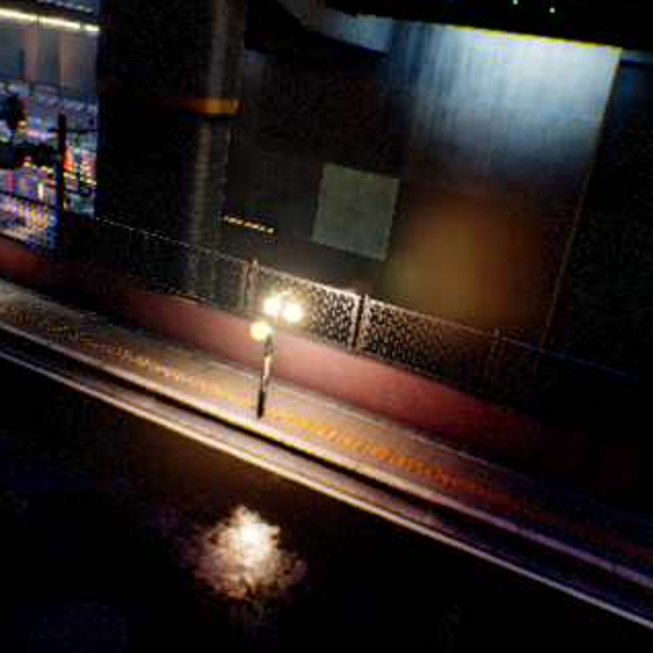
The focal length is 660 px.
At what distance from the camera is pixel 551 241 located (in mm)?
21230

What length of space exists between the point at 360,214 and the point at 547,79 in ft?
25.5

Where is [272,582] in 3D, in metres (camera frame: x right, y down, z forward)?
(-0.69, 3.30, 8.70)

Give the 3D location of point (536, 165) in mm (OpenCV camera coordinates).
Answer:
(6806, -5204, 20779)

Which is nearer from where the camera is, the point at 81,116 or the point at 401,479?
the point at 401,479

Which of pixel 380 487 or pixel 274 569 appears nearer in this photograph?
pixel 274 569

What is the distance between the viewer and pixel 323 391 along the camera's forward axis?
522 inches

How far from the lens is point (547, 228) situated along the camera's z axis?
21.2 m

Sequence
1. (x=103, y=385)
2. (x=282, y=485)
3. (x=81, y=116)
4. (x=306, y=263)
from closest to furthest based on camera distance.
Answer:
1. (x=282, y=485)
2. (x=103, y=385)
3. (x=306, y=263)
4. (x=81, y=116)

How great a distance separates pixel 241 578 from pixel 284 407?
4.28 meters

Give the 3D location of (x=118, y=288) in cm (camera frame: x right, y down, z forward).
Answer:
(-467, -87, 1490)

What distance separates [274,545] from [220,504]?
3.76ft

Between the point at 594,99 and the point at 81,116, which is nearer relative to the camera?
the point at 594,99

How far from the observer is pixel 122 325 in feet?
49.1

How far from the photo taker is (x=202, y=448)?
1129cm

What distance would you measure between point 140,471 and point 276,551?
8.72ft

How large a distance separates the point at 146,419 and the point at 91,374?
1.99 meters

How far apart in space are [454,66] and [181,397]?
14818 millimetres

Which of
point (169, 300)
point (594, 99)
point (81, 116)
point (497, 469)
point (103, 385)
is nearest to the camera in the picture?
point (497, 469)

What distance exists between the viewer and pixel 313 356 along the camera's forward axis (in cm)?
1314

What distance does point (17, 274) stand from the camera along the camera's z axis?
1619 centimetres

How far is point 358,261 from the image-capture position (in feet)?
80.2

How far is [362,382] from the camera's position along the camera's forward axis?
12807 mm
